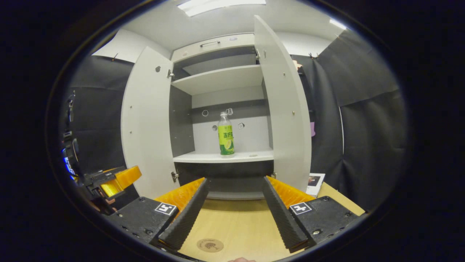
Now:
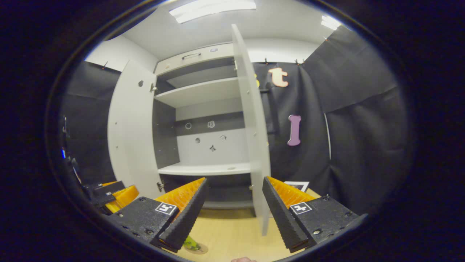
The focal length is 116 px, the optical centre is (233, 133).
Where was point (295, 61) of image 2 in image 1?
[310, 54]
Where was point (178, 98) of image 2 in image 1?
[195, 85]
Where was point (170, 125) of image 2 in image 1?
[186, 112]
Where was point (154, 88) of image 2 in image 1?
[172, 74]
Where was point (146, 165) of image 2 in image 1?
[161, 152]
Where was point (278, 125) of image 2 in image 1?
hidden
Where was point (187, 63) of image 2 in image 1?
[206, 50]
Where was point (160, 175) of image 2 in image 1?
[174, 164]
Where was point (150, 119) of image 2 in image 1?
[167, 105]
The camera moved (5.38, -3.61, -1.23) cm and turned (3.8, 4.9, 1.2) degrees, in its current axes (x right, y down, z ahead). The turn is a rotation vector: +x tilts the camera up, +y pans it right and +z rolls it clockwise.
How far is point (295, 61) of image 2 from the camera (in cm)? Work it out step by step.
Match in image 1: (310, 54)
Lens distortion: too large to triangulate
Estimated depth ≈ 92.5 cm
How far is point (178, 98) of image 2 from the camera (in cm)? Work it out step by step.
Match in image 1: (195, 85)
Lens distortion: too large to triangulate
Estimated depth ≈ 58.8 cm
